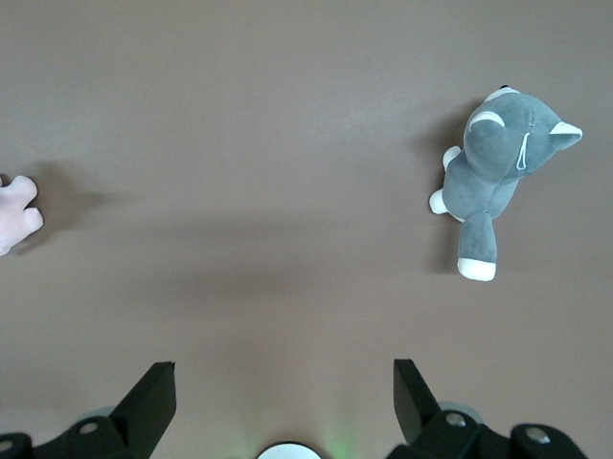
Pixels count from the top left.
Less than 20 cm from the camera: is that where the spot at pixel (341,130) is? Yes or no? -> No.
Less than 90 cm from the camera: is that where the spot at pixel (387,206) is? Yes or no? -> Yes.
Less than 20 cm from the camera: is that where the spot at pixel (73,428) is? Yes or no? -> Yes.
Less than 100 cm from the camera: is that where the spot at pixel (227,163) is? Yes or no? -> Yes.
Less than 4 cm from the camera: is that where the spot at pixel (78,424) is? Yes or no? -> No.
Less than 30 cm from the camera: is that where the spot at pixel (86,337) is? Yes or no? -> No.
